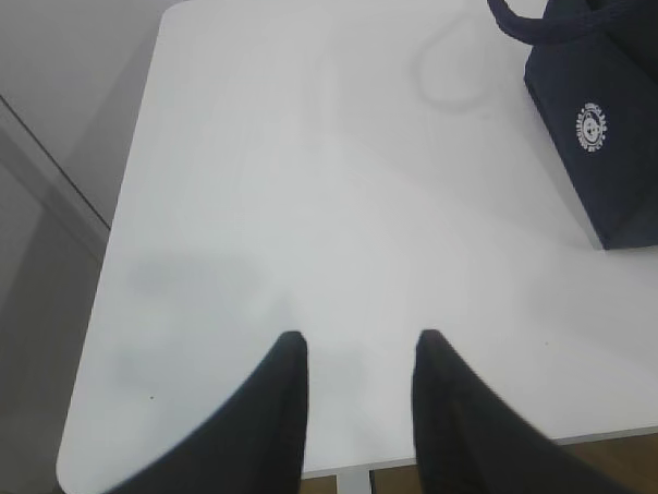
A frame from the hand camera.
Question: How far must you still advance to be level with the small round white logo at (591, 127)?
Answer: 11.4 inches forward.

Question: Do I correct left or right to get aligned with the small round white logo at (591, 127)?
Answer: It's right for the small round white logo at (591, 127).

